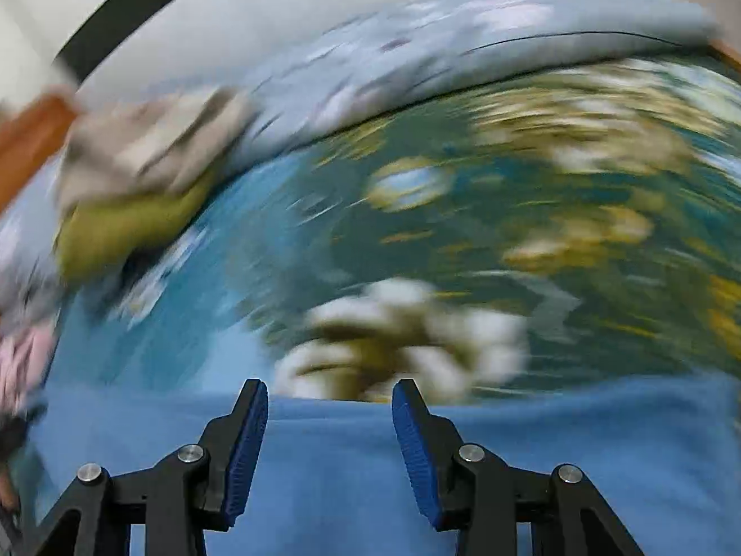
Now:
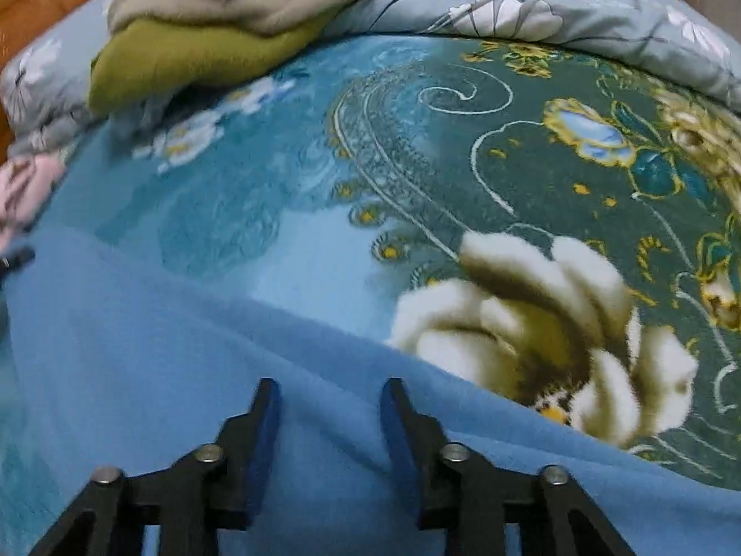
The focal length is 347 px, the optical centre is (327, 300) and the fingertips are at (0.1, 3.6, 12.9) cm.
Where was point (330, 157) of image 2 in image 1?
[233, 285]
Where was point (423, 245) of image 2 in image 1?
[293, 325]
